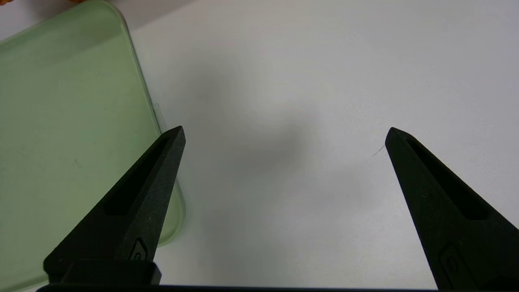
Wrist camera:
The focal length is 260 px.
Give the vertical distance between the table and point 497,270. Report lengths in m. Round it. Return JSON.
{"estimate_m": 0.19}
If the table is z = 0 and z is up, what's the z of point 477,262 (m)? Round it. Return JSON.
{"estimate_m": 0.18}
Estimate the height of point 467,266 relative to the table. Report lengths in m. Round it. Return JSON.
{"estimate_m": 0.18}
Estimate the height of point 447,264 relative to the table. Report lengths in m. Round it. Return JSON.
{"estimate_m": 0.17}
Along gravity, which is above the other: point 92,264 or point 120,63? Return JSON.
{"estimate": "point 92,264"}
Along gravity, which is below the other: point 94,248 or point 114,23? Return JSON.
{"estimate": "point 114,23"}
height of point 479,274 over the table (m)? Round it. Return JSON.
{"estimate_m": 0.19}
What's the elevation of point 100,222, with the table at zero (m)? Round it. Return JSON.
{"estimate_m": 0.19}
